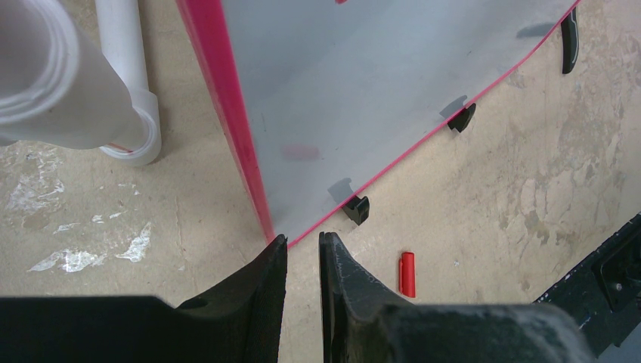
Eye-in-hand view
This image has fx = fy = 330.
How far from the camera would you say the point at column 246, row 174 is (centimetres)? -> 12.0 cm.
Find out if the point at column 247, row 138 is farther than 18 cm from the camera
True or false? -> False.
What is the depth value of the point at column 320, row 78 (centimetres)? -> 10.6 cm.
